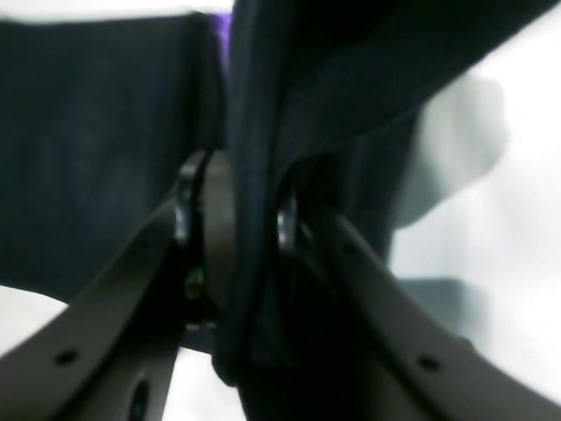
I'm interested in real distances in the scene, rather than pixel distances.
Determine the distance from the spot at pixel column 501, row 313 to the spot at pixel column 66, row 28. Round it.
About 33 cm.
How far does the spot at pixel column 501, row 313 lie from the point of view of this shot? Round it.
About 20 cm.
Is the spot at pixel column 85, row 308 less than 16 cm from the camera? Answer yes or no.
Yes.
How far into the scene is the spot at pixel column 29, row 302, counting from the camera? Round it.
About 31 cm.
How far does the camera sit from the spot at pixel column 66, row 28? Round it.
About 28 cm.
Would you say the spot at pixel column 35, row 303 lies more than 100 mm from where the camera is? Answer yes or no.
Yes.
